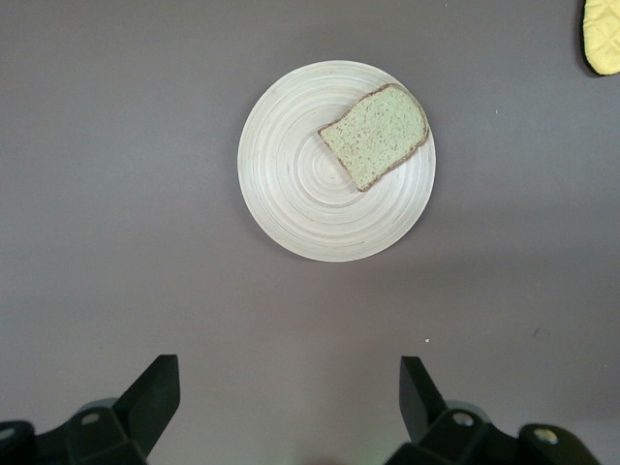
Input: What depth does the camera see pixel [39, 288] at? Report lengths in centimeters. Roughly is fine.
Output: 65 cm.
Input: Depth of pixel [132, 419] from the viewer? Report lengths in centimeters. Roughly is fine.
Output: 11 cm.
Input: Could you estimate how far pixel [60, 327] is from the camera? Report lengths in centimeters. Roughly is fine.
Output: 66 cm.
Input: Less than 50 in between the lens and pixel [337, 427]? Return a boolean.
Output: True
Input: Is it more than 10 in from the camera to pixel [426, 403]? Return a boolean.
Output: False
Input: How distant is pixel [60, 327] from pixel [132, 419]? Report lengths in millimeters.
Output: 687 mm.
